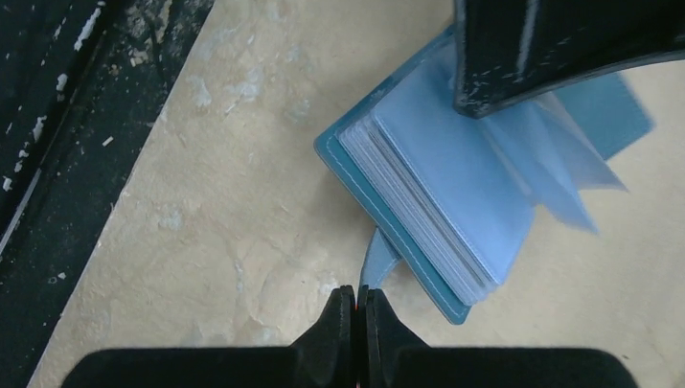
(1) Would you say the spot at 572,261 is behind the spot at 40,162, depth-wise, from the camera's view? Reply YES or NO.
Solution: YES
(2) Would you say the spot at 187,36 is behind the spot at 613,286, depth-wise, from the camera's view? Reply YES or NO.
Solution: NO
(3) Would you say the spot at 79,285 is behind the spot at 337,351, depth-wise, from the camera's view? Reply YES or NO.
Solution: YES
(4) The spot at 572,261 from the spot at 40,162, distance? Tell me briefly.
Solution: They're about 27.6 cm apart.
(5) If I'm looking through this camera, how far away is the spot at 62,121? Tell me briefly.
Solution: About 19.1 cm from the camera.
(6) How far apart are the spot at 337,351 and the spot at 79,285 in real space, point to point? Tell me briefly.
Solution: Roughly 15.5 cm.
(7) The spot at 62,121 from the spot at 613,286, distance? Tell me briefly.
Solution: I'd say 30.7 cm.
